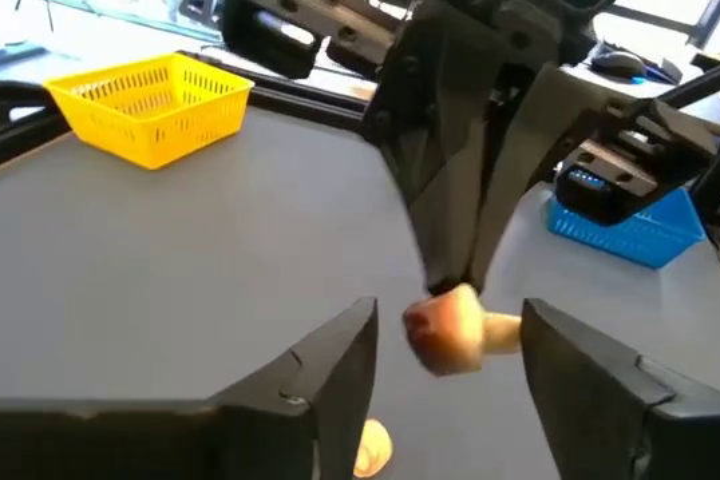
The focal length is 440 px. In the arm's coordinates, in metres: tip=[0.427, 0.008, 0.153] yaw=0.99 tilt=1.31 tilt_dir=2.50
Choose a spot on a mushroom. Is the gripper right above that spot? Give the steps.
Mushroom: pixel (446, 330)
Where the gripper would land: (451, 319)
Error right in the picture ≈ -0.002 m
Error up in the picture ≈ -0.007 m
Picture right, in the arm's axes = (cos(yaw), sin(yaw)) = (cos(0.99), sin(0.99)) = (0.549, 0.836)
Picture up, in the arm's axes = (-sin(yaw), cos(yaw)) = (-0.836, 0.549)
Move = error right · picture right + error up · picture up = -0.002 · (0.549, 0.836) + (-0.007) · (-0.836, 0.549) = (0.005, -0.006) m
Target = tip + move = (0.427, 0.008) + (0.005, -0.006) = (0.432, 0.002) m
Length of the move = √(0.005² + (-0.006)²) = 0.008 m
Lined up (within 0.02 m)? 0.008 < 0.02, so yes
